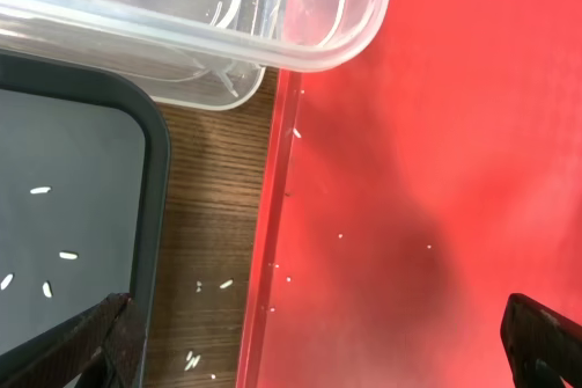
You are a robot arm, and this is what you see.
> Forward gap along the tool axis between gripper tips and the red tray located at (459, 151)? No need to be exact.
Something like 0.15 m.
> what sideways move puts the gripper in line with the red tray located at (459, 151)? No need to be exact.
About 0.08 m to the right.
